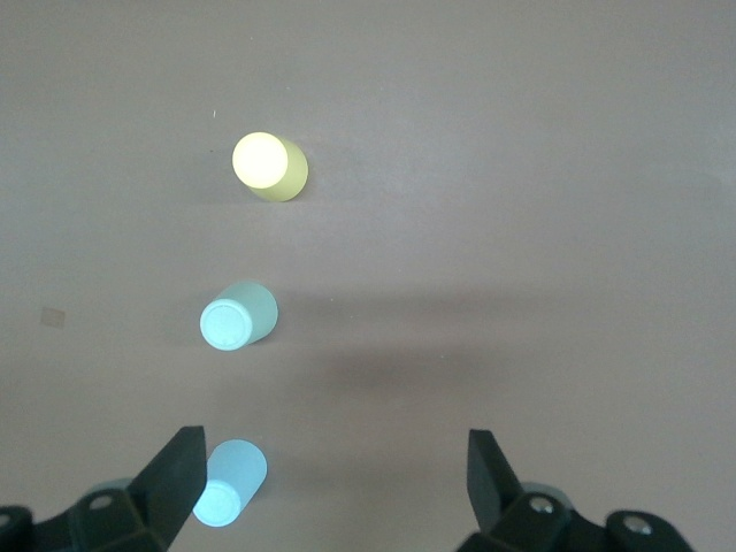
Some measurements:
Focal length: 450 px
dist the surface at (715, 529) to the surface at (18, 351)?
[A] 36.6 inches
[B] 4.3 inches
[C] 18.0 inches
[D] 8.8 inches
A
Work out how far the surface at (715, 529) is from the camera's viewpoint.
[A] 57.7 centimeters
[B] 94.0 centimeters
A
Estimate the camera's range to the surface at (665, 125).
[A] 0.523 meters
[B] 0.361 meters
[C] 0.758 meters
A
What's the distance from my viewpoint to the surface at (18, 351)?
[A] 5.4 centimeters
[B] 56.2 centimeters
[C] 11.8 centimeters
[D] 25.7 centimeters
B
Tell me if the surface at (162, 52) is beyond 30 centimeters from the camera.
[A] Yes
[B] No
A
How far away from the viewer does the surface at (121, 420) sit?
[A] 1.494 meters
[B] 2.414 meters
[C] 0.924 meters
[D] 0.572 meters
D
